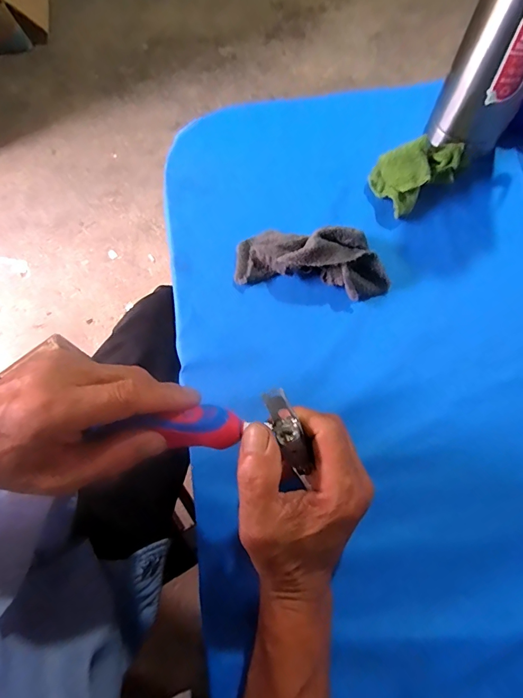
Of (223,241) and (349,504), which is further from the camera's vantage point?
(223,241)

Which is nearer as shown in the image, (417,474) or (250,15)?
(417,474)

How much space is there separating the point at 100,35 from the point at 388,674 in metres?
1.887

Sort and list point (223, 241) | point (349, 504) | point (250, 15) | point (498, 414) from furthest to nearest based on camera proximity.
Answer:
point (250, 15) → point (223, 241) → point (498, 414) → point (349, 504)

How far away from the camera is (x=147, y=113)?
1302mm

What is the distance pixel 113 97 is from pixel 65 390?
1468mm

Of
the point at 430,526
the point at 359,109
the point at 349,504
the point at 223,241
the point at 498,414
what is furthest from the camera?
the point at 359,109

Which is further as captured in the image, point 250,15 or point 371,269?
point 250,15

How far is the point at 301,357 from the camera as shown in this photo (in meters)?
0.385

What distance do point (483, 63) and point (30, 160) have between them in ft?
4.408

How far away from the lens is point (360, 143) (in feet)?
1.499

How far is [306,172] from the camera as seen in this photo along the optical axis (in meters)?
0.446

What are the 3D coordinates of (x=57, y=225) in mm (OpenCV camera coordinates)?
(-592, -360, 1205)

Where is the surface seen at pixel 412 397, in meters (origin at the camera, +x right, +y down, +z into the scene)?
(0.135, 0.043, 0.371)

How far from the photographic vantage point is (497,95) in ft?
1.263

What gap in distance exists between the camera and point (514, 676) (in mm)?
296

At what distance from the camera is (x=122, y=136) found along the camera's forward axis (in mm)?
1283

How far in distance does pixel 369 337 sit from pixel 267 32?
149.6 centimetres

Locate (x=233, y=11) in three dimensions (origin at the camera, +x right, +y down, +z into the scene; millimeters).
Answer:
(-100, -1213, 1488)

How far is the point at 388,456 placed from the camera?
0.354 metres

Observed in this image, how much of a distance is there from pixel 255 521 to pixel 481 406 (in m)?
0.239

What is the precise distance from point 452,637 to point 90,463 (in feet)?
0.937

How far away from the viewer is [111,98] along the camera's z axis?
1.361m
